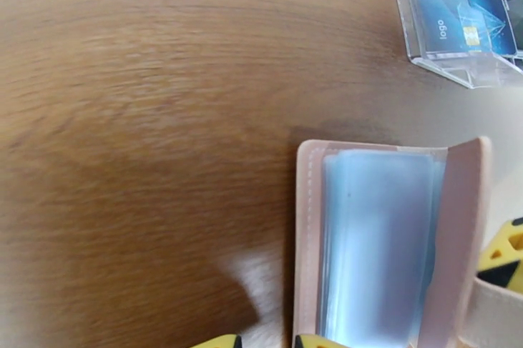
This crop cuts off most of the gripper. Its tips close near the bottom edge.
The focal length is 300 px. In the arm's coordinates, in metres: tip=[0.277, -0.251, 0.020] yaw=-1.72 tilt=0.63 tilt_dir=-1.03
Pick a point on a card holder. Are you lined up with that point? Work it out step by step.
Card holder: pixel (379, 246)
Going straight down, the gripper lands at: (262, 325)
Gap right in the picture ≈ 0.039 m
Gap up in the picture ≈ 0.027 m
Picture right, in the arm's axes = (cos(yaw), sin(yaw)) = (cos(-1.72), sin(-1.72)) = (-0.149, -0.989)
Picture up, in the arm's axes = (-sin(yaw), cos(yaw)) = (0.989, -0.149)
Move = gap right * picture right + gap up * picture up = 0.039 * (-0.149, -0.989) + 0.027 * (0.989, -0.149) = (0.021, -0.043) m
Target = tip + move = (0.277, -0.251) + (0.021, -0.043) = (0.298, -0.294) m
Length of the move = sqrt(0.021^2 + (-0.043)^2) = 0.048 m
Lined up (within 0.02 m)? 0.048 >= 0.02, so no
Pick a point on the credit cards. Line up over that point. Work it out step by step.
Credit cards: pixel (472, 11)
Going straight down, the gripper lands at: (262, 325)
Gap right in the picture ≈ 0.104 m
Gap up in the picture ≈ 0.142 m
Picture right, in the arm's axes = (cos(yaw), sin(yaw)) = (cos(-1.72), sin(-1.72)) = (-0.149, -0.989)
Picture up, in the arm's axes = (-sin(yaw), cos(yaw)) = (0.989, -0.149)
Move = gap right * picture right + gap up * picture up = 0.104 * (-0.149, -0.989) + 0.142 * (0.989, -0.149) = (0.125, -0.124) m
Target = tip + move = (0.277, -0.251) + (0.125, -0.124) = (0.402, -0.375) m
Length of the move = sqrt(0.125^2 + (-0.124)^2) = 0.176 m
Lined up before the move (within 0.02 m)? 0.176 >= 0.02, so no
